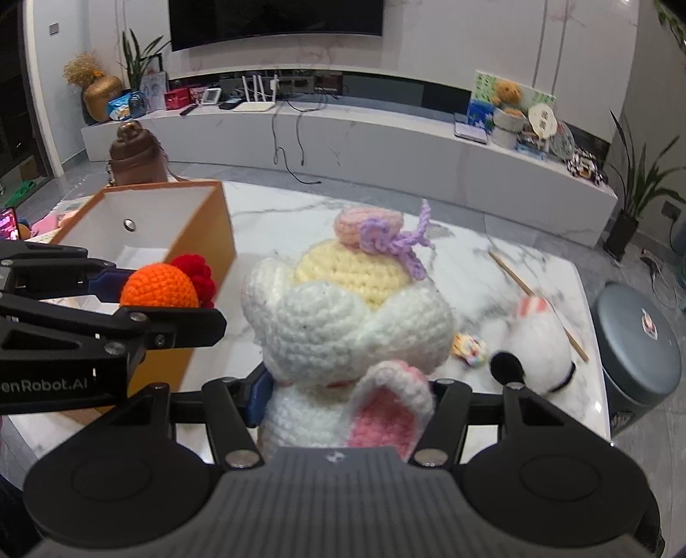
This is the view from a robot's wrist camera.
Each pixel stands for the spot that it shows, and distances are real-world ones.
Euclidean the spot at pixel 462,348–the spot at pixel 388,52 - 142.7 centimeters
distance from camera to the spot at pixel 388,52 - 116.7 centimeters
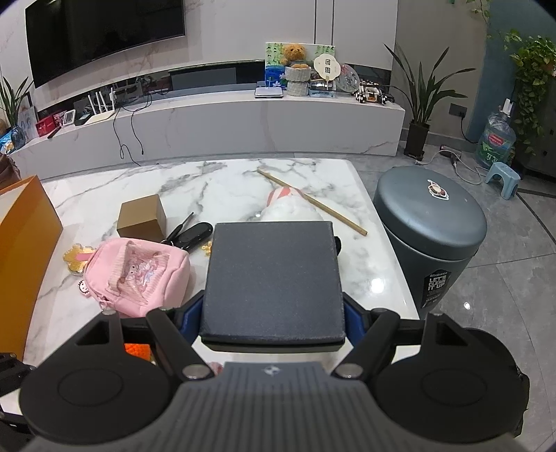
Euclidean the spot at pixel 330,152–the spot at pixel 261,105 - 46.1 centimeters
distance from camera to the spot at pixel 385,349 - 6.8 centimeters
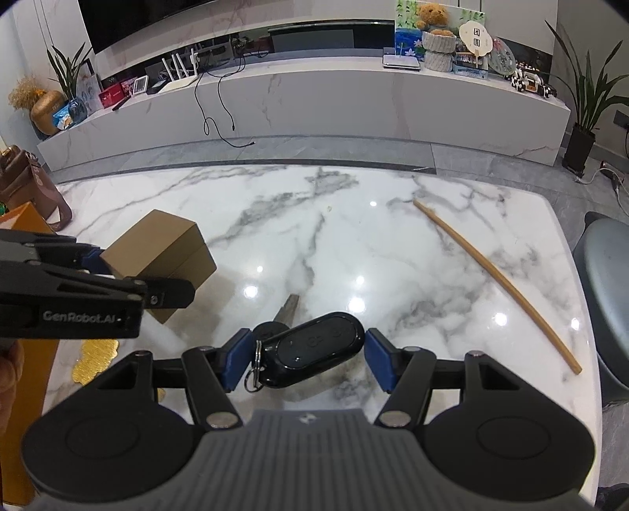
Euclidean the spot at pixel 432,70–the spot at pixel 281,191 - 102.9 centimeters
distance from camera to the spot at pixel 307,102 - 106.6 centimeters
